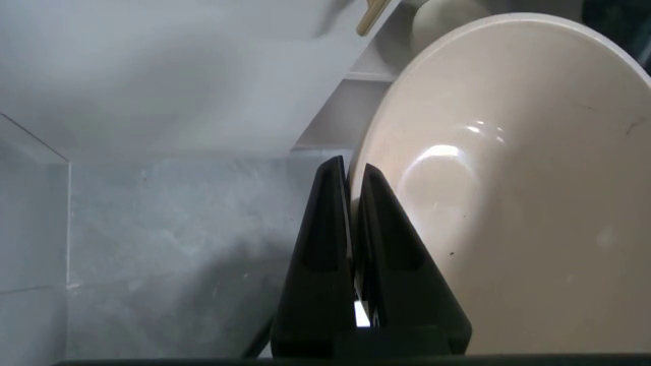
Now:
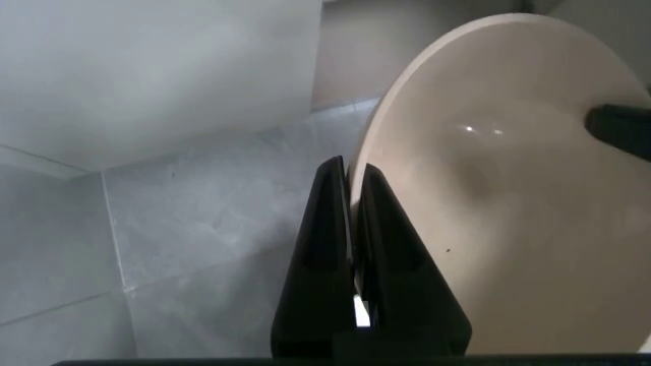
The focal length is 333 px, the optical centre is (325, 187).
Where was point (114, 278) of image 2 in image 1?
[60, 272]
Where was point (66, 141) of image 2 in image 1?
[78, 134]
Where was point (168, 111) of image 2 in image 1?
[183, 128]
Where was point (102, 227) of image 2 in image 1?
[59, 218]
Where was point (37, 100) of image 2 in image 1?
[90, 100]
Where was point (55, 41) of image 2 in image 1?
[147, 67]
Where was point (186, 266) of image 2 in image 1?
[139, 271]
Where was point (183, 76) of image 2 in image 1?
[215, 107]
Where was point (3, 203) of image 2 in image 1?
out of view
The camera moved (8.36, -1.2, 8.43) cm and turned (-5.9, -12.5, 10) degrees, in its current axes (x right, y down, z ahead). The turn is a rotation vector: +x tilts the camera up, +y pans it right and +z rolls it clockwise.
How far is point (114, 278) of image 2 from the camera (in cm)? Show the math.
Match in image 1: (60, 272)
Lens distortion: small
With the camera's turn undone = (60, 272) rotated by (5.9, 12.5, -10) degrees = (179, 260)
Shift in x = 179 − 114 = 65 px
Pixels from centre = 179 − 325 = -146 px
Depth = (focal length × move right − pixels from centre × move ahead) ÷ shift = (333 × 8.36 − (-146) × 8.43) ÷ 65 = (2783.88 − (-1230.78)) ÷ 65 = 4014.66 ÷ 65 = 61.8 cm
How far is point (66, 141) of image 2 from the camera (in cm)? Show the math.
Match in image 1: (78, 134)
Lens distortion: small
With the camera's turn undone = (78, 134) rotated by (5.9, 12.5, -10) degrees = (166, 140)
Shift in x = 166 − 66 = 100 px
Pixels from centre = 166 − 325 = -159 px
Depth = (focal length × move right − pixels from centre × move ahead) ÷ shift = (333 × 8.36 − (-159) × 8.43) ÷ 100 = (2783.88 − (-1340.37)) ÷ 100 = 4124.25 ÷ 100 = 41.2 cm
